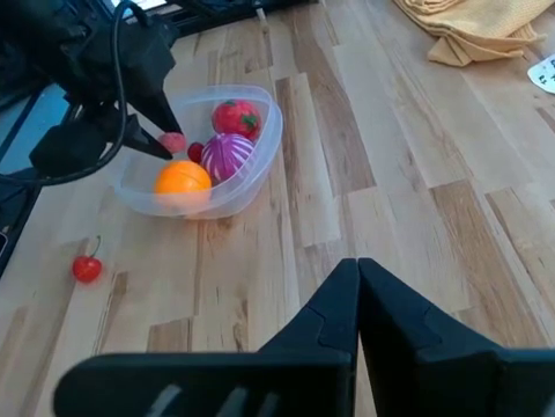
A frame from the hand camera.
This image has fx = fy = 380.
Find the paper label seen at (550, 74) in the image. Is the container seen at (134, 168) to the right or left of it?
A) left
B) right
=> A
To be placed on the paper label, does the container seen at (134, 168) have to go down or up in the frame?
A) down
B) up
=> B
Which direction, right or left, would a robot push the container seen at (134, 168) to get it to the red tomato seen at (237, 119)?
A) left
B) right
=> B
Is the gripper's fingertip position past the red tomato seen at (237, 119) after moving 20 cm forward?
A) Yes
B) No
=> B
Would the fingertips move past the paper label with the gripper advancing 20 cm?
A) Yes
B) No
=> B
